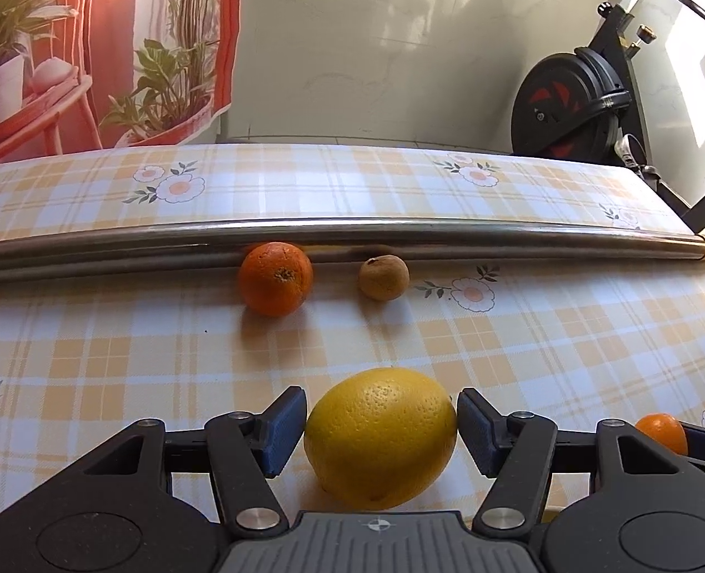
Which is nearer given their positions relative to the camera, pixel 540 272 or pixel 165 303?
pixel 165 303

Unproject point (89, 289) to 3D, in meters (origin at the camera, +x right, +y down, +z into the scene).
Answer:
(-0.160, 0.001, 0.216)

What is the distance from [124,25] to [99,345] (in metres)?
0.682

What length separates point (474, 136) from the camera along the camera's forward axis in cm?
145.9

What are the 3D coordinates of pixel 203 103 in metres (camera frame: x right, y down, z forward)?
(-0.368, -0.446, 0.900)

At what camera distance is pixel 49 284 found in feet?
0.692

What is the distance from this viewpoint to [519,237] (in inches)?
10.82

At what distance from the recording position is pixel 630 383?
228 mm

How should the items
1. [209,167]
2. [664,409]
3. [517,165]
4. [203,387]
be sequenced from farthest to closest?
1. [517,165]
2. [209,167]
3. [664,409]
4. [203,387]

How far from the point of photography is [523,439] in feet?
0.272

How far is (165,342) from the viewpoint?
7.96 inches

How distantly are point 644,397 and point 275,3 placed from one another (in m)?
1.229

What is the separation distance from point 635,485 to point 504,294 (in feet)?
0.713

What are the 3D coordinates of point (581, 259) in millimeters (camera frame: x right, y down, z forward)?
(189, -23, 308)

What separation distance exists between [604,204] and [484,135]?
3.911 feet

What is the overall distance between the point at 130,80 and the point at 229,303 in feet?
2.283

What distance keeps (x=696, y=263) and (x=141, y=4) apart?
95.3cm

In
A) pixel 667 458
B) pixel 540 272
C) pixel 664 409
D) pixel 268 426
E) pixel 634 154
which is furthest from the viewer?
pixel 634 154

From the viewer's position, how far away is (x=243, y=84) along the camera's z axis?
1123 millimetres

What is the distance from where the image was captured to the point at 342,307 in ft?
0.779

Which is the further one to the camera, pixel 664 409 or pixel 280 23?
pixel 280 23

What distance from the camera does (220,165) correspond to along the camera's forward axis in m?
0.326

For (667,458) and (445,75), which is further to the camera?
(445,75)
